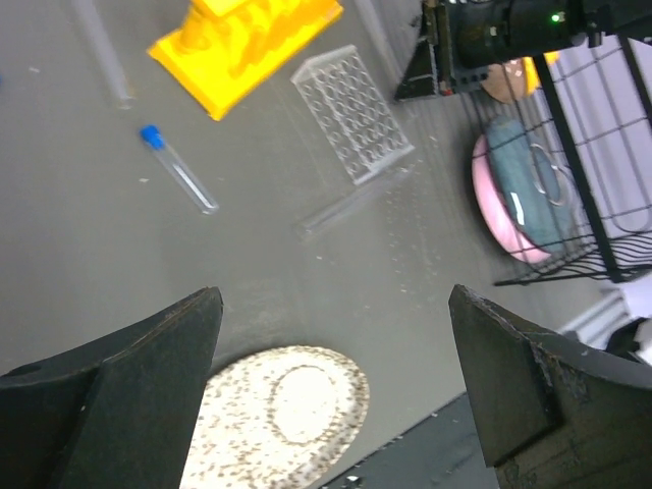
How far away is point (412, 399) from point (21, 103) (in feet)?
1.393

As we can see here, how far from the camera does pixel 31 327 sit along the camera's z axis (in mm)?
255

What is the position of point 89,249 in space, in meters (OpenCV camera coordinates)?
(-0.174, 0.003, 0.283)

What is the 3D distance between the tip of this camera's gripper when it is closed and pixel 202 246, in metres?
0.210

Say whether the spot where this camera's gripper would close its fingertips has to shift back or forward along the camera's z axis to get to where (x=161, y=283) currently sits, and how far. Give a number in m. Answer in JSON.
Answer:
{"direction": "forward", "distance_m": 0.156}

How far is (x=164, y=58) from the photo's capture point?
0.338 meters

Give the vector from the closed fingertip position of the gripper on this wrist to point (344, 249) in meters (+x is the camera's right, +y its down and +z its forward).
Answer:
(0.013, -0.015, 0.261)

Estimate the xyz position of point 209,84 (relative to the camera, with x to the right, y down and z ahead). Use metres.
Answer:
(-0.108, -0.142, 0.350)

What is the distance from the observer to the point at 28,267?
0.261 meters

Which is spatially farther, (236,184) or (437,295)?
(437,295)

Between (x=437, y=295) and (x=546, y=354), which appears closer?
(x=546, y=354)

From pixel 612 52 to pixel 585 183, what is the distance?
38.1 centimetres

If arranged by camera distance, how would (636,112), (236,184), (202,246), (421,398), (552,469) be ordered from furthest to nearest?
(636,112) → (421,398) → (236,184) → (202,246) → (552,469)

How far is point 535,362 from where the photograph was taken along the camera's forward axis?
0.276ft

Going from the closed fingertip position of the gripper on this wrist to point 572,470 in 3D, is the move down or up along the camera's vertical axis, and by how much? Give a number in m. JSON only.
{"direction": "down", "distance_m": 0.023}

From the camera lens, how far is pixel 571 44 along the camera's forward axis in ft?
1.110

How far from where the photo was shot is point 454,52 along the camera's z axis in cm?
40.0

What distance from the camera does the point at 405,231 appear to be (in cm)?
46.5

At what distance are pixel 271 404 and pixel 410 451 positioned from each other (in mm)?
165

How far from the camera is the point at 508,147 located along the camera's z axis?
1.694ft

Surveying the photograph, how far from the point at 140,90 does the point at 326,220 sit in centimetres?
20.1

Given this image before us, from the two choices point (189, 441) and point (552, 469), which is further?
point (189, 441)

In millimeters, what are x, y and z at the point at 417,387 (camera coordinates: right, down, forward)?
(92, 152, 424)

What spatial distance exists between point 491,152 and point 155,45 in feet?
1.298

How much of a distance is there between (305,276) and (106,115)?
0.212m

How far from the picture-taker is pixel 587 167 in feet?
2.250

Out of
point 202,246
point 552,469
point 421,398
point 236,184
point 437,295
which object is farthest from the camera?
point 437,295
